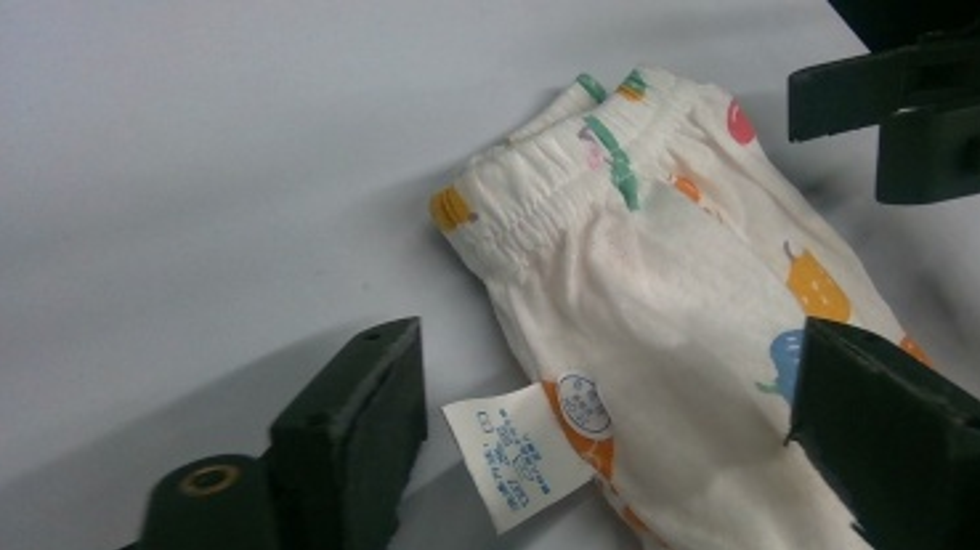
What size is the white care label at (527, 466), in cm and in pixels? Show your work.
True span ≈ 2.0 cm
Edges: (494, 397), (546, 505)
Span in the image = √((546 - 494)² + (505 - 397)²) = 120 px
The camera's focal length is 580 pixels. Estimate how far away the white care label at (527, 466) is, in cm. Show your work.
Depth = focal length · true span / span in the image = 580 · 2.0 / 120 = 9.7 cm
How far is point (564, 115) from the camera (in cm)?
16.8
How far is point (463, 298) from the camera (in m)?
0.129
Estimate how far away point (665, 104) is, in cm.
16.1
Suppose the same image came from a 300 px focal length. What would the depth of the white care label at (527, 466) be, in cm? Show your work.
Depth = focal length · true span / span in the image = 300 · 2.0 / 120 = 5.0 cm
